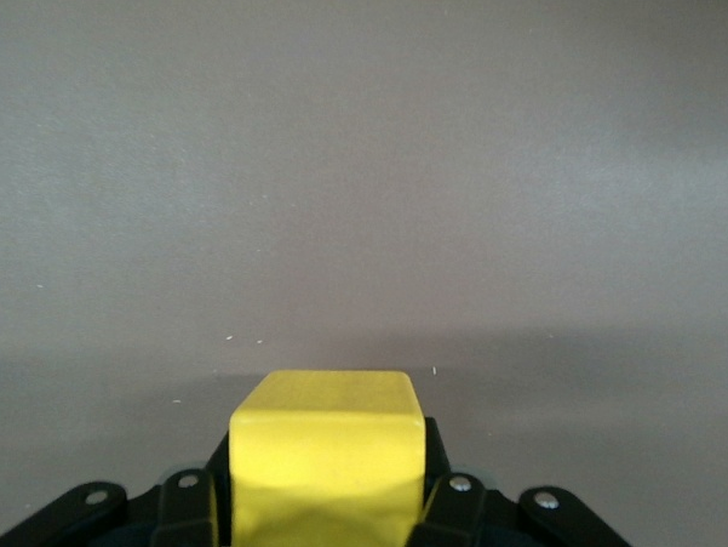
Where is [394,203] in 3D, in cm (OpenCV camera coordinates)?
(1.3, -3.1, 20.5)

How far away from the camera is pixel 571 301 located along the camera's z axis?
21.0 centimetres

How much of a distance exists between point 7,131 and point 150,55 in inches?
2.65

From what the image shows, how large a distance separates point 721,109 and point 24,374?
0.331 metres

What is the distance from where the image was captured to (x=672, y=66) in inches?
8.30

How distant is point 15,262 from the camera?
0.197 m

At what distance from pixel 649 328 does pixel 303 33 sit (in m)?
0.204

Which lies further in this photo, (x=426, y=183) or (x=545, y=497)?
(x=426, y=183)

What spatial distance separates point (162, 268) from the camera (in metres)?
0.200

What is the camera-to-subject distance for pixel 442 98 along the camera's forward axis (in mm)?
205

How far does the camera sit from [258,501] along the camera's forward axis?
118 mm

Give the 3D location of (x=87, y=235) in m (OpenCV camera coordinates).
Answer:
(-0.117, -0.016, 0.199)

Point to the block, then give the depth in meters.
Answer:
[324, 459], 0.117 meters

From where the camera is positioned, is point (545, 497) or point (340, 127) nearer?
point (545, 497)

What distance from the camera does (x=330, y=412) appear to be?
120mm

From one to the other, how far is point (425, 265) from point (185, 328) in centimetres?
10.7

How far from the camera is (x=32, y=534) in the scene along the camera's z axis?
97 mm
